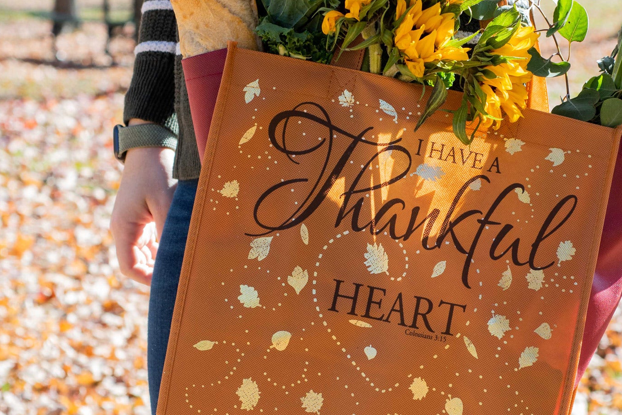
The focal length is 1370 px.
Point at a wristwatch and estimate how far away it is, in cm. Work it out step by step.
Position in the image: (141, 137)
Endpoints: (113, 140), (175, 135)
Size in the image = √((175 − 113)² + (140 − 135)²) = 62 px
Actual size ≈ 6.2 cm
Depth = focal length × actual size ÷ size in the image = 1370 × 6.2 ÷ 62 = 137.0 cm
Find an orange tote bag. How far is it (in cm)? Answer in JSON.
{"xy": [387, 297], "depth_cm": 109.1}
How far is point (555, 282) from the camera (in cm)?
110.0
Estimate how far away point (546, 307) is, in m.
1.099
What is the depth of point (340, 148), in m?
1.090
